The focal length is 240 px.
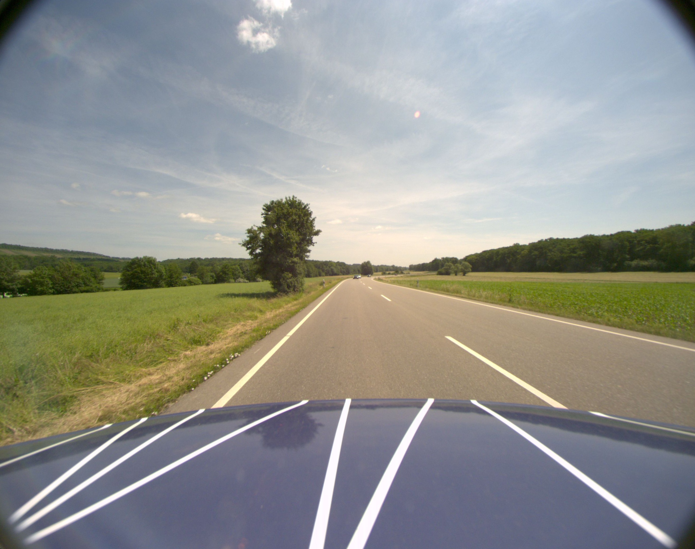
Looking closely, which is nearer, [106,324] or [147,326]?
[147,326]

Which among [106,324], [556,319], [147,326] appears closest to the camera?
[556,319]

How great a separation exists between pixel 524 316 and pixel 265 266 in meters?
19.1

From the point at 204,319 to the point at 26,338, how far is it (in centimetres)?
495

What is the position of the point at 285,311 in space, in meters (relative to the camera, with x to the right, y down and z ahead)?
(-3.14, 1.68, 12.10)

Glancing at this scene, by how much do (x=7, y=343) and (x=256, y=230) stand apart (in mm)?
15275

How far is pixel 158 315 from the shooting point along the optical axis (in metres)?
11.8

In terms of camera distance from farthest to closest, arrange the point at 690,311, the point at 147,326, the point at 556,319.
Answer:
the point at 690,311 > the point at 147,326 > the point at 556,319

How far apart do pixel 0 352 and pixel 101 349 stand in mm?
2687

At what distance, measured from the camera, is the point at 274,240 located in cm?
2134

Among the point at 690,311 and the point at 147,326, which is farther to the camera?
the point at 690,311

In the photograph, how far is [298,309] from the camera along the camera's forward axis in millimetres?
11664

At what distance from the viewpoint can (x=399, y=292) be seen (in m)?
21.7

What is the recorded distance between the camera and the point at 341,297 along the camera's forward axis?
56.7ft

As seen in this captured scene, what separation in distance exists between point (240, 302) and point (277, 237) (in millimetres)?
7911

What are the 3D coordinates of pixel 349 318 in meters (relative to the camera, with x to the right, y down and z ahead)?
(0.03, 1.55, 9.18)

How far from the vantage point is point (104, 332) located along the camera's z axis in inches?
328

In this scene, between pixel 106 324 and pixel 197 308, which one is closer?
pixel 106 324

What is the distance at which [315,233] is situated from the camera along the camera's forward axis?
2763 centimetres

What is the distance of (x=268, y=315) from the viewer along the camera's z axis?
39.5ft

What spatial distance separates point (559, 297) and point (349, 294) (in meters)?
24.3

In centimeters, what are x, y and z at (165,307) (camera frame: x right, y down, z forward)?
(-1030, 171, 1371)

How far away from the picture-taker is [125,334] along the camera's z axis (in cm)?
810
